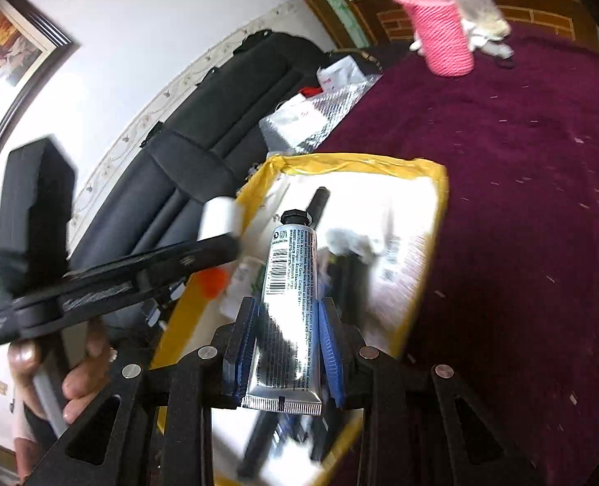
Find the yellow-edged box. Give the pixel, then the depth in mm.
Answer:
[371, 161], 215 mm

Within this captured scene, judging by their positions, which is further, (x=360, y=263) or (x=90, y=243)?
(x=90, y=243)

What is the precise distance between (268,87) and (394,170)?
1.058 metres

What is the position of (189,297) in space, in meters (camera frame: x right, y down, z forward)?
(-0.102, 0.051, 0.219)

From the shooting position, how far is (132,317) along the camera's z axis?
34.35 inches

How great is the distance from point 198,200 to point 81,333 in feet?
2.974

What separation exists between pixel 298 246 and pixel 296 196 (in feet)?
0.509

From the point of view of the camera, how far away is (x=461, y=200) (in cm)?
18.3

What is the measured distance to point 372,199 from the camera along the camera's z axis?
8.68 inches

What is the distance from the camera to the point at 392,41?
3.049ft

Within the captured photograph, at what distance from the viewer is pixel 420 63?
314mm

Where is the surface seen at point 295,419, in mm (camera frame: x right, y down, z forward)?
(-1, 116, 138)

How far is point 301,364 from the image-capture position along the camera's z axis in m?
0.092

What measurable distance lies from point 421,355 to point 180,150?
3.439ft

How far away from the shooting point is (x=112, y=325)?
848 millimetres

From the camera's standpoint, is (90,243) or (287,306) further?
(90,243)

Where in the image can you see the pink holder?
[444,29]

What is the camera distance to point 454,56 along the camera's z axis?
0.788 ft

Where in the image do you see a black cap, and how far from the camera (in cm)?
[296, 217], 15.0 cm
